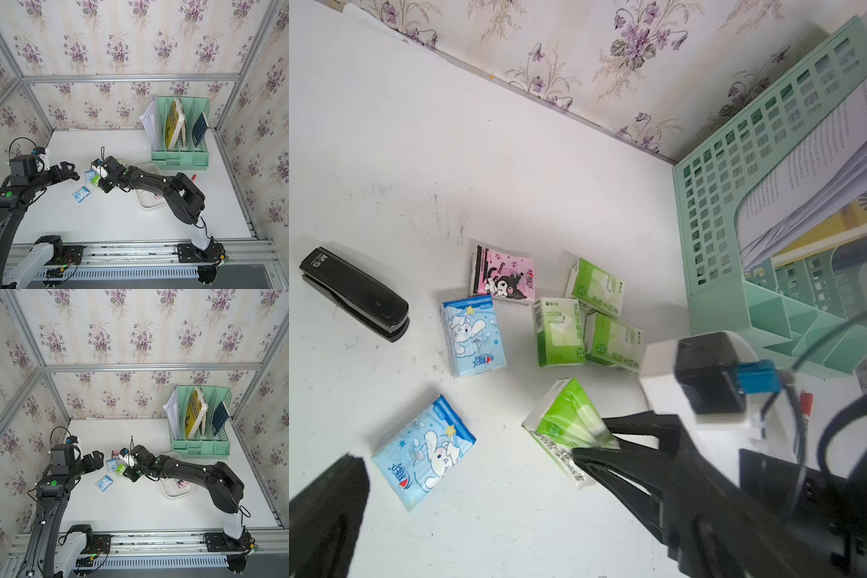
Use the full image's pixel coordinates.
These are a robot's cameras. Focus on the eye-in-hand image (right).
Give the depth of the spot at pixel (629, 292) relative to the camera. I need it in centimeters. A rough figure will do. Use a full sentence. Looking through the camera, the spot at pixel (629, 292) is about 50 centimeters away.
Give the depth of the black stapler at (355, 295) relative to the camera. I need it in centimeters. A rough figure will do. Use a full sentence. Looking through the camera, the black stapler at (355, 295) is about 26 centimeters away.
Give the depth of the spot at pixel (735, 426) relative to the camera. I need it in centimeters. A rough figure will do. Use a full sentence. Looking through the camera, the spot at pixel (735, 426) is about 19 centimeters away.
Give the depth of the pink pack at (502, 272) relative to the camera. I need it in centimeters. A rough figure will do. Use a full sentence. Looking through the camera, the pink pack at (502, 272) is about 36 centimeters away.
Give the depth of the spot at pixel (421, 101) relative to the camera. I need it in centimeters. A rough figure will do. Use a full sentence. Looking through the camera, the spot at pixel (421, 101) is about 41 centimeters away.
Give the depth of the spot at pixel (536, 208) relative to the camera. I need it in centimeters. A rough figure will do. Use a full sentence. Looking through the camera, the spot at pixel (536, 208) is about 45 centimeters away.
